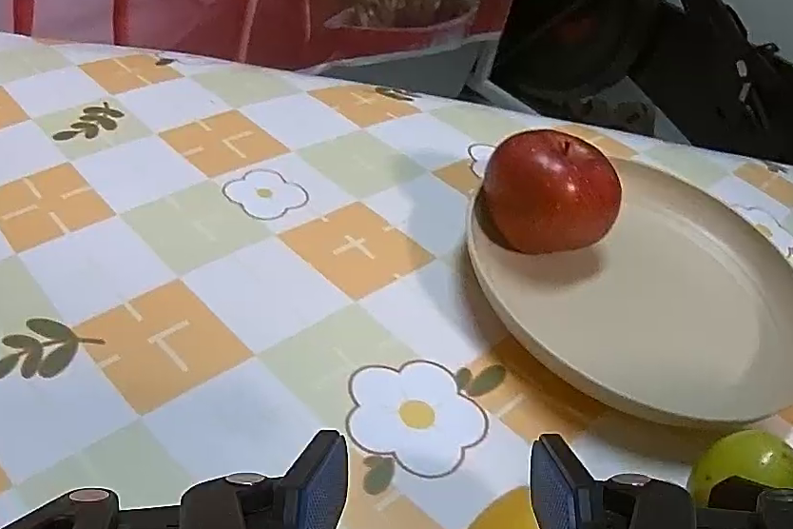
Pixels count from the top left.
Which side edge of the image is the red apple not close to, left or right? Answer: left
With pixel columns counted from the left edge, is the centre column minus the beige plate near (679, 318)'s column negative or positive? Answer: negative
